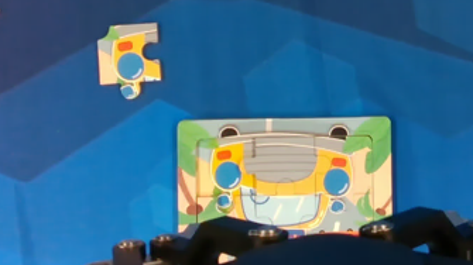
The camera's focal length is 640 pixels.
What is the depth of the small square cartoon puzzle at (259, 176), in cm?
44.6
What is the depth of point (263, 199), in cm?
44.1
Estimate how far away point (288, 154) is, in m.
0.441
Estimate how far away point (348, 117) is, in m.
0.443
